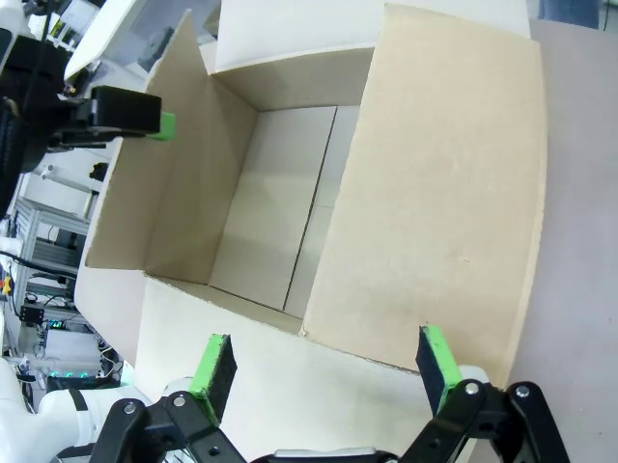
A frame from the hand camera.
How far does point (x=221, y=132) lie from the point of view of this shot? 40.4cm
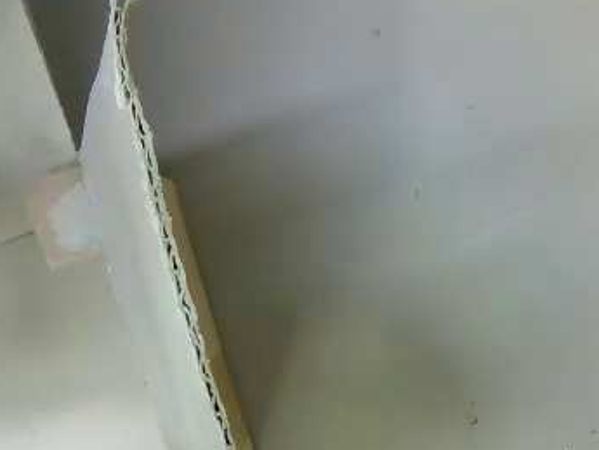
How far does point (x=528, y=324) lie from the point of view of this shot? 29.9cm
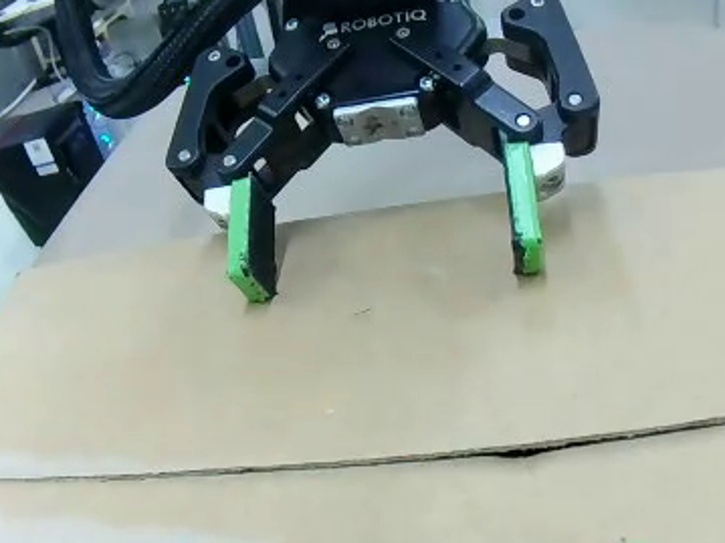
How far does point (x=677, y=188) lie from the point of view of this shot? 25.5cm
